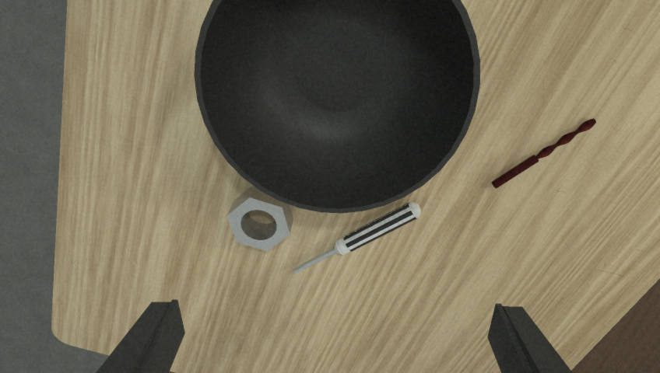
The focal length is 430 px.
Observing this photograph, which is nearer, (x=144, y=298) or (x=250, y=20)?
(x=250, y=20)

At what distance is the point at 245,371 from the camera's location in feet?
1.30

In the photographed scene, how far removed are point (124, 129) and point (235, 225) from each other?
9.6cm

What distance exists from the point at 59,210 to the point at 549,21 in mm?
349

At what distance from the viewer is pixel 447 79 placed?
22.9cm

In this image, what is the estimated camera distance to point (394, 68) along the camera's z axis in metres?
0.25

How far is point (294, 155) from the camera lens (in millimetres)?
262

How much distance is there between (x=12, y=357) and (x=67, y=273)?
1.57 m

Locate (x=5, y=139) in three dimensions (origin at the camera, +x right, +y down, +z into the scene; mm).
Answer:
(-831, -121, 1105)

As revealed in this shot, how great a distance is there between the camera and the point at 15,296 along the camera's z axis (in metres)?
1.37

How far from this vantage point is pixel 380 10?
0.23 metres

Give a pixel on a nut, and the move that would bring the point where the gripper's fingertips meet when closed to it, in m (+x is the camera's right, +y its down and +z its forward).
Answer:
(256, 229), offset (-0.054, -0.010, 0.173)

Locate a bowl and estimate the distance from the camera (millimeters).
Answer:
(337, 95), 263 millimeters

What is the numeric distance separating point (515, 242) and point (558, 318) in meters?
0.09

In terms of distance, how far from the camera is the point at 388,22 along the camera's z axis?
0.786 ft

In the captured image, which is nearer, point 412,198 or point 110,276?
point 412,198

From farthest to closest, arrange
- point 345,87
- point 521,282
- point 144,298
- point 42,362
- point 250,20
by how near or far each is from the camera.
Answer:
point 42,362, point 144,298, point 521,282, point 345,87, point 250,20

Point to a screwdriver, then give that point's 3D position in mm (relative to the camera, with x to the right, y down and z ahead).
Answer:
(369, 232), at (28, 32, 302)

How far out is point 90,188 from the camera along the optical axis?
1.009 feet

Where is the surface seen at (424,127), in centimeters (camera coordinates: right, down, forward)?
(5.4, -3.3, 24.5)
